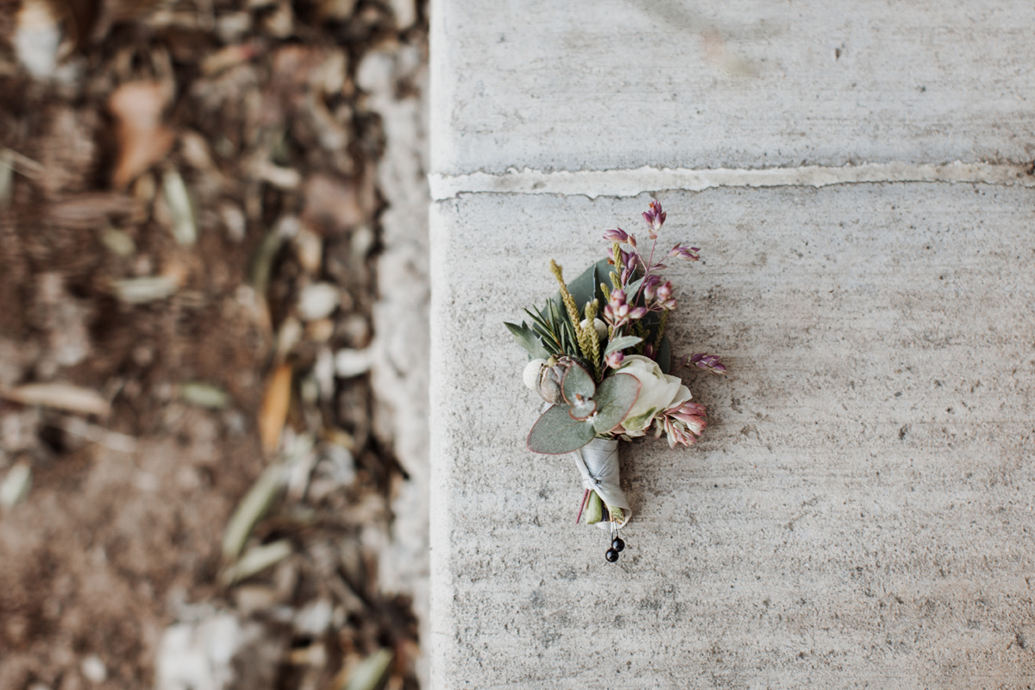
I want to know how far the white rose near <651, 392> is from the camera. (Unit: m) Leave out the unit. 0.246
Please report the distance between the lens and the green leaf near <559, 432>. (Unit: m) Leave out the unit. 0.253
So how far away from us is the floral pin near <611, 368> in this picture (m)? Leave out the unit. 0.258
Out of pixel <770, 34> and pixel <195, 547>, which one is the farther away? pixel <195, 547>
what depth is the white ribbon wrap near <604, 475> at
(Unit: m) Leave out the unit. 0.271
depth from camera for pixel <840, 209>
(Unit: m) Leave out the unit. 0.302
